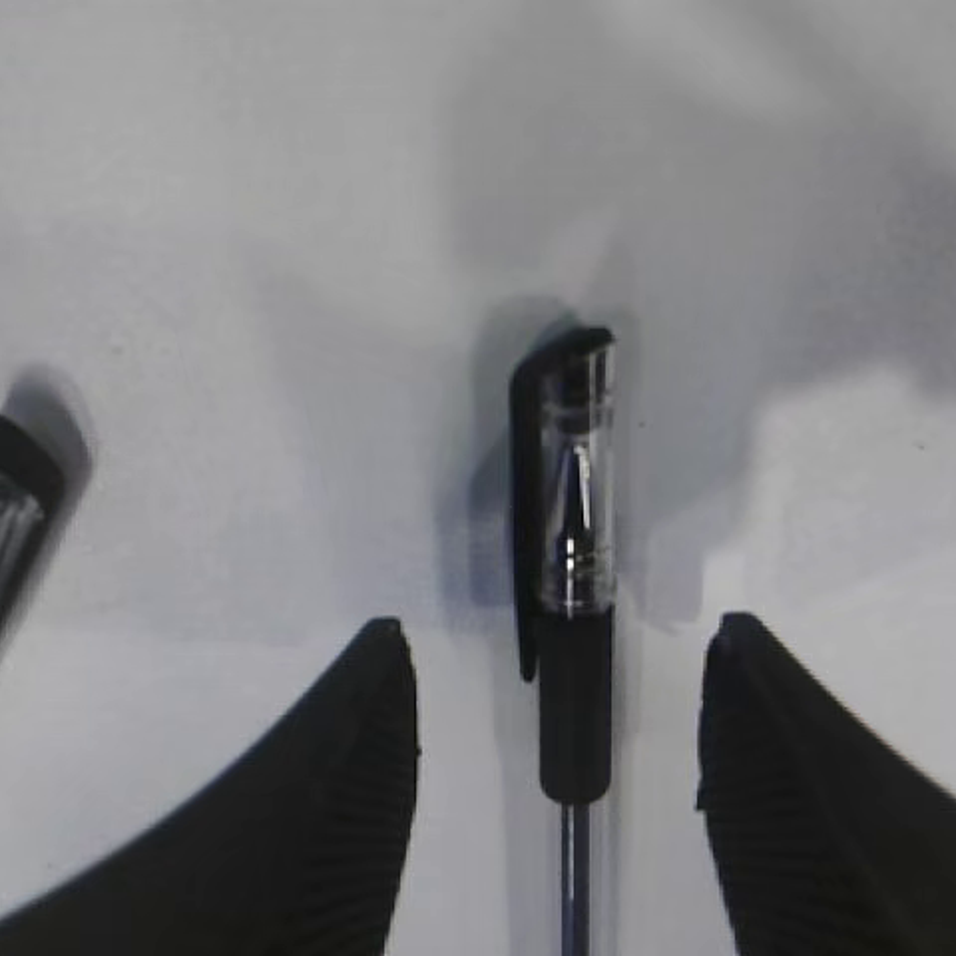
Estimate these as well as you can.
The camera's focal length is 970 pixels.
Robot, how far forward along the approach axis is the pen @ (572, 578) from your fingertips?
0.009 metres
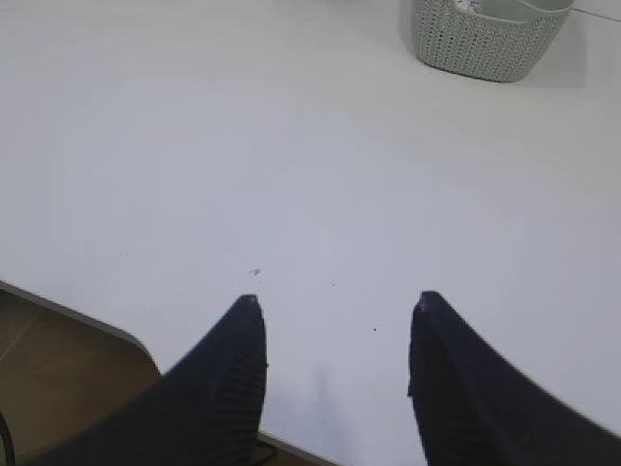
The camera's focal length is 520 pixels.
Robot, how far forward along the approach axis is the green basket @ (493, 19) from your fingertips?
0.399 metres
